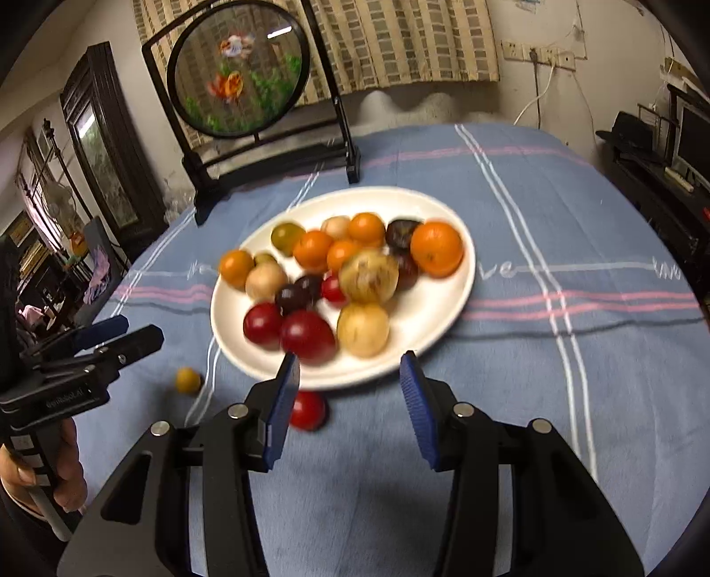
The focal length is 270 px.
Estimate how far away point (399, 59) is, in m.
0.681
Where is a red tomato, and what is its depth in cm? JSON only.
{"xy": [309, 407], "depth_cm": 16.5}
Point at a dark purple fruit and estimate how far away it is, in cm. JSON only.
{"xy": [400, 231], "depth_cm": 25.7}
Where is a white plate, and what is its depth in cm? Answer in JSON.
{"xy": [422, 313], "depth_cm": 21.3}
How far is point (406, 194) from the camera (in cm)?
29.5
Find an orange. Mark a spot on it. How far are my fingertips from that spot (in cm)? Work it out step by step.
Where the fingertips would meet: pixel (353, 365), depth ≈ 12.9 cm
Orange: pixel (437, 245), depth ≈ 20.9 cm
Ahead = object depth − fingertip depth = 20.9 − 12.9 = 8.0 cm
Right of the fingertips ≈ 6.8 cm
Down from the fingertips ≈ -7.2 cm
Total distance = √(ahead² + right² + down²) = √(8.0² + 6.8² + (-7.2)²) = 12.7 cm
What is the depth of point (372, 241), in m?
0.267
